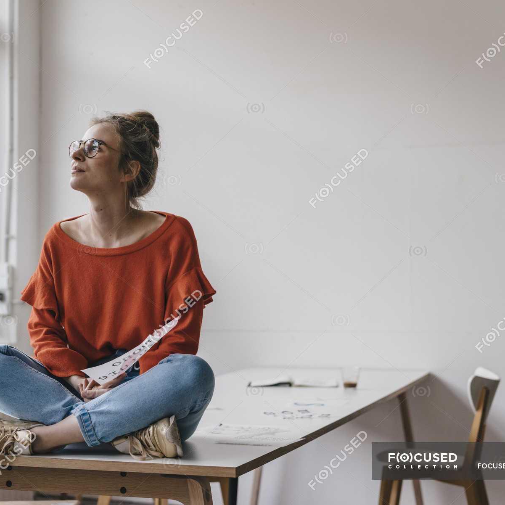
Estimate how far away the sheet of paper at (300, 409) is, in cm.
211.9
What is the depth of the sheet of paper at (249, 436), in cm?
165.2
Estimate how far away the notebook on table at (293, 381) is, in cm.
279.5
